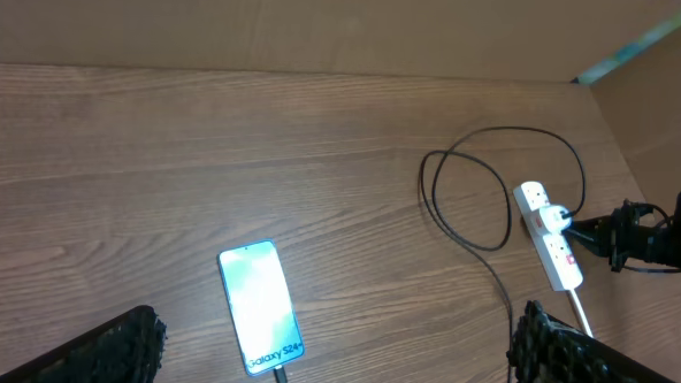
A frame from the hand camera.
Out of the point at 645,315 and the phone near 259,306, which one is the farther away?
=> point at 645,315
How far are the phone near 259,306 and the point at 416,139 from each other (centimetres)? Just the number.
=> 40.5
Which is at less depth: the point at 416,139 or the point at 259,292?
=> point at 259,292
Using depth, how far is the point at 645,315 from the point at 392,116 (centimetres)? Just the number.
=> 64.9
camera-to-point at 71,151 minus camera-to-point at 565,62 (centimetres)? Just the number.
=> -36.8
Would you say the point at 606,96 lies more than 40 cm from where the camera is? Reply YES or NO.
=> YES.
